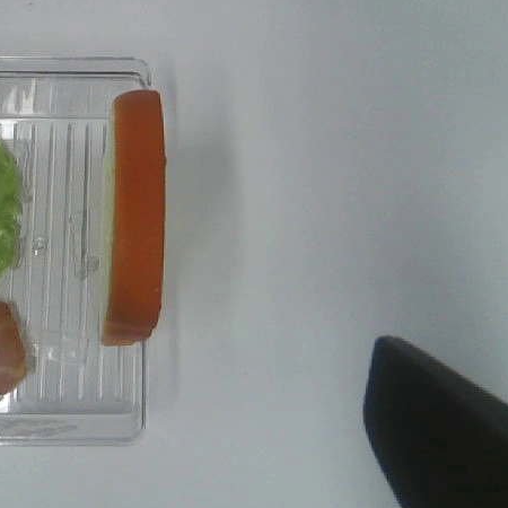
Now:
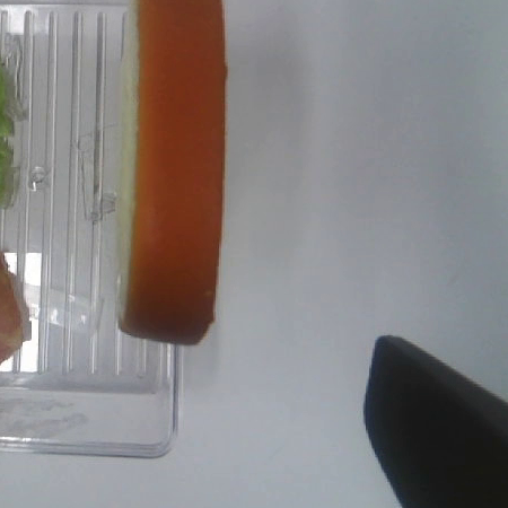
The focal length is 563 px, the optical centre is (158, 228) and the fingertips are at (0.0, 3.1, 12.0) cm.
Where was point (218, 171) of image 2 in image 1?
[161, 220]
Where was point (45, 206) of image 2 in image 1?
[44, 267]
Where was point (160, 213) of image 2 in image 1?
[128, 245]
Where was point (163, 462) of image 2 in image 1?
[134, 449]
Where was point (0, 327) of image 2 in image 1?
[8, 363]
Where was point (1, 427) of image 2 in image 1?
[10, 433]
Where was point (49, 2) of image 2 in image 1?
[50, 117]
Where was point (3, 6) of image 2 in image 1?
[16, 120]
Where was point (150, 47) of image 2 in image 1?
[121, 144]
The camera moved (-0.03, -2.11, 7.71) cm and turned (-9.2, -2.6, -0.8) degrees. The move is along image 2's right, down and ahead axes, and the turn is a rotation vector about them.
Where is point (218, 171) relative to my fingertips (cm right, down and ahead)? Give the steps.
Match in image 1: (161, 220)
Lens distortion: small
Corrected for the turn = (161, 220) rotated by (9.2, 2.6, 0.8) degrees = (188, 129)
Shift in y = 129 - 171 = -42 px
Pixels from centre = 129 - 228 = -99 px
Depth = (focal length * move down - pixels from centre * move ahead) / shift = (563 * (-2.11) - (-99) * 7.71) / (-42) = (-1187.93 - (-763.29)) / (-42) = -424.64 / (-42) = 10.1 cm
Right of the camera = (x - centre x) * depth / focal length = (218 - 158) * 10.1 / 563 = 1.1 cm
Down from the camera = (y - centre y) * depth / focal length = (171 - 228) * 10.1 / 563 = -1.0 cm
Offset = (right, down, depth) - fingertips = (1.1, -1.0, 10.1) - (0.0, 3.1, 12.0) = (1.1, -4.1, -1.9) cm
Is that point where the fingertips would close? no
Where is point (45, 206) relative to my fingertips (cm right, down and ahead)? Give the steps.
Match in image 1: (44, 267)
Lens distortion: small
Corrected for the turn = (44, 267) rotated by (9.2, 2.6, 0.8) degrees = (70, 175)
Shift in y = 175 - 206 = -31 px
Pixels from centre = 175 - 228 = -53 px
Depth = (focal length * move down - pixels from centre * move ahead) / shift = (563 * (-2.11) - (-53) * 7.71) / (-31) = (-1187.93 - (-408.63)) / (-31) = -779.3 / (-31) = 25.1 cm
Right of the camera = (x - centre x) * depth / focal length = (45 - 158) * 25.1 / 563 = -5.0 cm
Down from the camera = (y - centre y) * depth / focal length = (206 - 228) * 25.1 / 563 = -1.0 cm
Offset = (right, down, depth) - fingertips = (-5.0, -1.0, 25.1) - (0.0, 3.1, 12.0) = (-5.0, -4.1, 13.1) cm
Is that point where the fingertips would close? no
